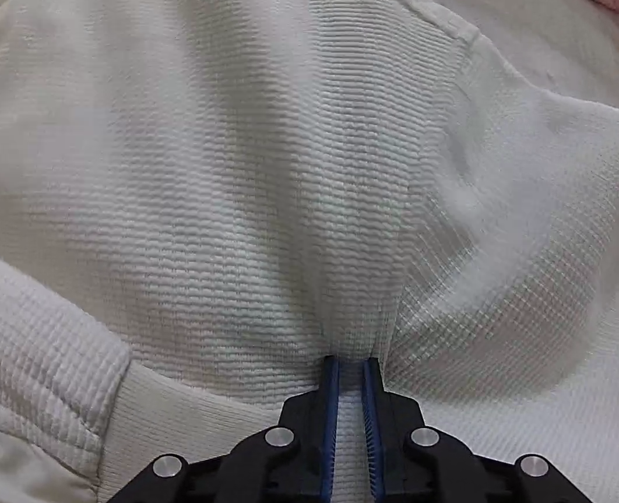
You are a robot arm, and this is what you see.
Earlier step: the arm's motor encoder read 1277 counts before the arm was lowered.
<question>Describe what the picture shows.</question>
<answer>A black gripper with blue-lined fingers is at a white, ribbed-textured piece of clothing that fills most of the view.</answer>
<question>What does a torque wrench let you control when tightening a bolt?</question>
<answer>How much torque is applied</answer>
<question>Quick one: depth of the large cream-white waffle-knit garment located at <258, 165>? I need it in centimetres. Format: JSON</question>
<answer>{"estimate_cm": 9.8}</answer>
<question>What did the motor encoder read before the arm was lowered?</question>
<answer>1277 counts</answer>
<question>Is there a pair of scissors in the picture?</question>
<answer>No, there isn't.</answer>
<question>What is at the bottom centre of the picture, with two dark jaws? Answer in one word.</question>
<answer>Gripper</answer>
